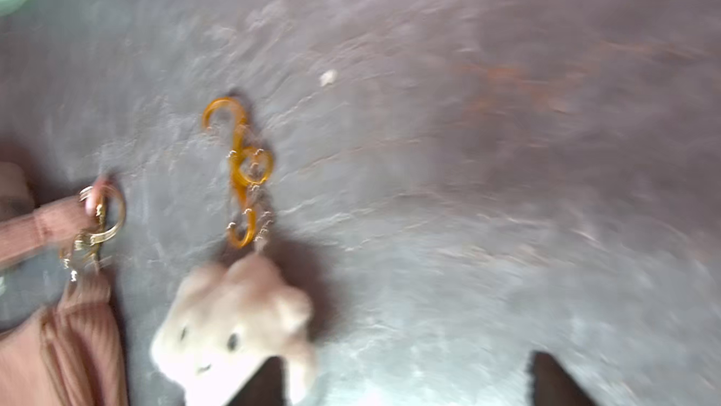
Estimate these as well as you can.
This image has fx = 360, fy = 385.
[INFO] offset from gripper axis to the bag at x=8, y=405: 260 millimetres to the left, 147 millimetres down
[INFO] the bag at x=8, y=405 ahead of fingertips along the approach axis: 84 millimetres
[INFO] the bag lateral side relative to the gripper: Left
